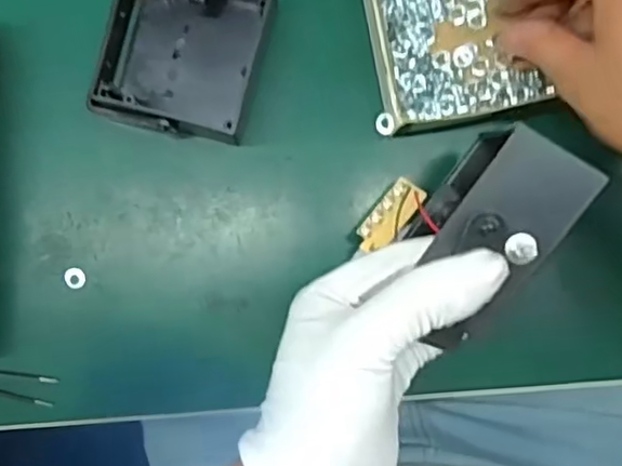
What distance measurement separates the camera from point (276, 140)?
15.23 inches

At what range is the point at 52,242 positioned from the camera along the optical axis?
37.7cm

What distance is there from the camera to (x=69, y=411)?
374 millimetres

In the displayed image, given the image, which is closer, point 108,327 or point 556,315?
point 108,327

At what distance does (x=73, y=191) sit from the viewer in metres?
0.378

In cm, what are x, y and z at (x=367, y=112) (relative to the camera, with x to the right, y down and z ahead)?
(2.9, -6.8, 38.9)

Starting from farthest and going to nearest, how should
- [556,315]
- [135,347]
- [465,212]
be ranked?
[556,315] → [135,347] → [465,212]

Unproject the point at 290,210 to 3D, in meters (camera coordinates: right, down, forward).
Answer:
(-0.014, -0.013, 0.386)

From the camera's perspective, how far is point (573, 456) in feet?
1.764

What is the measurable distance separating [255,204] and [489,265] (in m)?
0.156

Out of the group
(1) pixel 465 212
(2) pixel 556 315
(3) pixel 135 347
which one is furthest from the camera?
(2) pixel 556 315

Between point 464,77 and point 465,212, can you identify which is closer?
point 465,212

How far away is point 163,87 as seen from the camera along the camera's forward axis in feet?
1.257

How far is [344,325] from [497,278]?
2.38 inches

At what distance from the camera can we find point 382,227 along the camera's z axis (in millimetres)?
360

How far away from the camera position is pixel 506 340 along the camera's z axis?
1.403 feet

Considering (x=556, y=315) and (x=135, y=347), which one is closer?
(x=135, y=347)

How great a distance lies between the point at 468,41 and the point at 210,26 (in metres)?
0.145

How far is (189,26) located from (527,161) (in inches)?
8.27

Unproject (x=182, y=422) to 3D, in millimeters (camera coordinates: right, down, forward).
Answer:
(-113, 165, 556)

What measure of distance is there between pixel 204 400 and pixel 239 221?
0.353 feet

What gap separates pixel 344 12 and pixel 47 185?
200 millimetres

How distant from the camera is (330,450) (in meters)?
0.269
